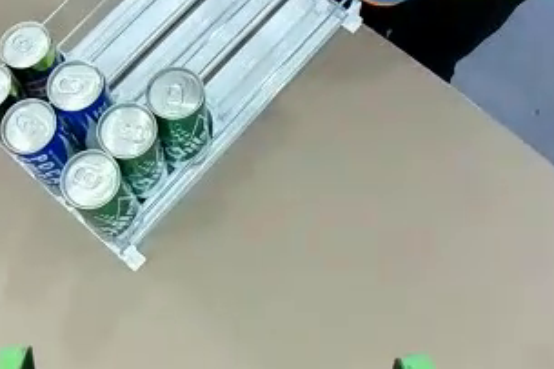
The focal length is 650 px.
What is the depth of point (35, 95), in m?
0.642
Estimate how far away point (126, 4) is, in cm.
74.5
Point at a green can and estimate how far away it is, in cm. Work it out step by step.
Pixel: (91, 186)
Opposite edges: (80, 212), (121, 171)
Apparent span = sqrt((121 - 80)**2 + (212 - 171)**2) = 58 px
True span ~ 4.9 cm
Distance from the camera = focal length * true span / apparent span = 650 * 4.9 / 58 = 54.9 cm
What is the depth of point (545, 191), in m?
0.650
